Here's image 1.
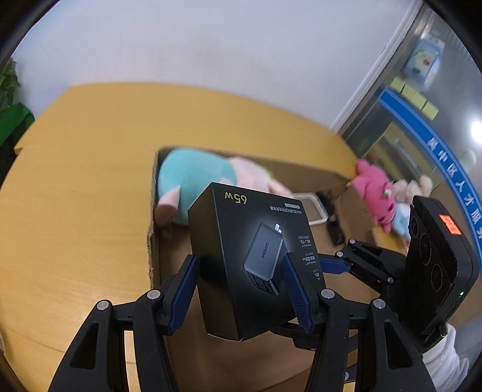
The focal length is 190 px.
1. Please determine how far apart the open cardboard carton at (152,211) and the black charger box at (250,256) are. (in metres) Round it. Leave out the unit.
0.12
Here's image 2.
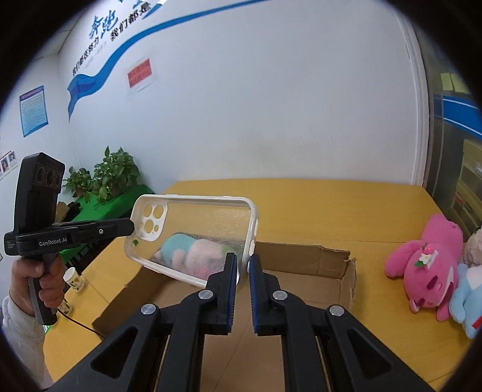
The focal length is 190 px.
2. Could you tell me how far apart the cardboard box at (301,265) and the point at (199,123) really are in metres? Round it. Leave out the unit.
0.80
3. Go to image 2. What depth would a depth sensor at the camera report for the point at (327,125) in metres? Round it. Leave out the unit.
0.65
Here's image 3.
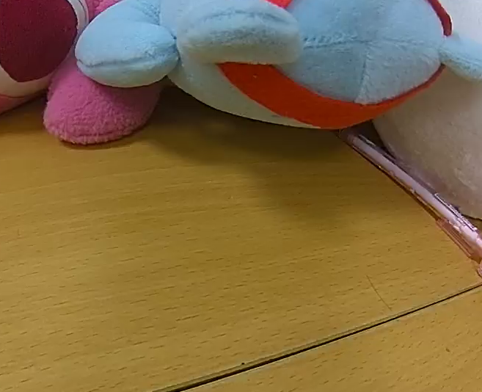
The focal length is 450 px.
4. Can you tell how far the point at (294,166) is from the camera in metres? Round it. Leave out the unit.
0.24
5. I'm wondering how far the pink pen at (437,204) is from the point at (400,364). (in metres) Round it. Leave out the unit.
0.11
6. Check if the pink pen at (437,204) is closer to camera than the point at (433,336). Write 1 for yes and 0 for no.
0
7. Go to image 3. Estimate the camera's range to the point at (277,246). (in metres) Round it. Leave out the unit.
0.18
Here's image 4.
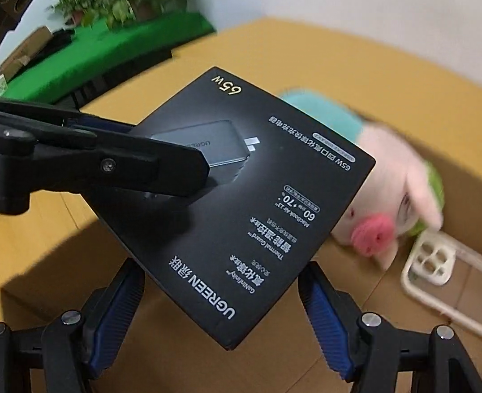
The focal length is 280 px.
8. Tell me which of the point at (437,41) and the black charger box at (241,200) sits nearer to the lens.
black charger box at (241,200)
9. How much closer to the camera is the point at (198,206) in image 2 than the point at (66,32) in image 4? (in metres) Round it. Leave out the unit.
0.86
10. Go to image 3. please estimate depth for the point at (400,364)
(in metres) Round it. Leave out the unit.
0.15
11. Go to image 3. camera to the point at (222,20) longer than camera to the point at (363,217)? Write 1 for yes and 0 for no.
0
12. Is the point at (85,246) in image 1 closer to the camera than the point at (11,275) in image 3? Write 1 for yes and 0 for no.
0
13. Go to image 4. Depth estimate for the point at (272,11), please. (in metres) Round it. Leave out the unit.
0.76
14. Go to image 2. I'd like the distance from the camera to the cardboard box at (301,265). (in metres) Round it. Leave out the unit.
0.38
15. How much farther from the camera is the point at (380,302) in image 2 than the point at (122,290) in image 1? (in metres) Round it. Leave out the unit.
0.08
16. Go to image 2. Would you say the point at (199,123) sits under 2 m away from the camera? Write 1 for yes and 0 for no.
1
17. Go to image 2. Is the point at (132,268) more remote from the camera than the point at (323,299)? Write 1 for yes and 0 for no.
1
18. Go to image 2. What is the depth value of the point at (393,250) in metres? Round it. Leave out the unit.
0.36
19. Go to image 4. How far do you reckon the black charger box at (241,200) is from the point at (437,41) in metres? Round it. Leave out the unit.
0.72
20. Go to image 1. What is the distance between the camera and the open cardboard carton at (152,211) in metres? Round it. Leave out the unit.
0.18
